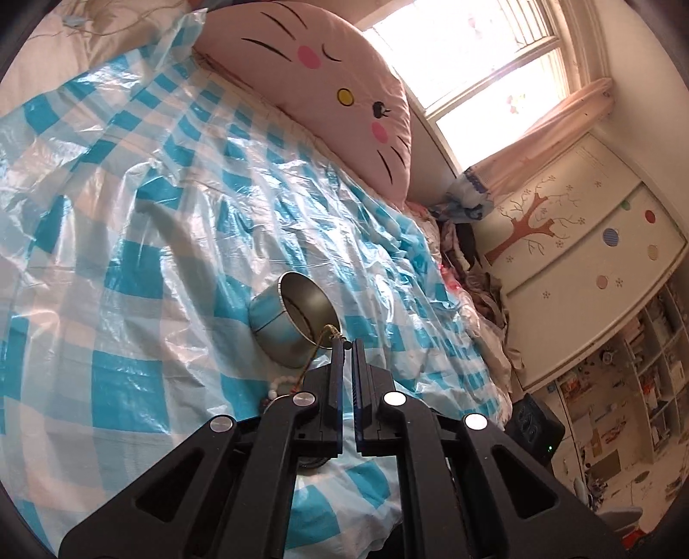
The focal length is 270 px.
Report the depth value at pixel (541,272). around 1.36 m
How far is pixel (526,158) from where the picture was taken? around 1.20 m
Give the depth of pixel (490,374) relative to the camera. around 0.92 m
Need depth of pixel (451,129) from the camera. around 1.30 m
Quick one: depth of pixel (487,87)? around 1.09 m
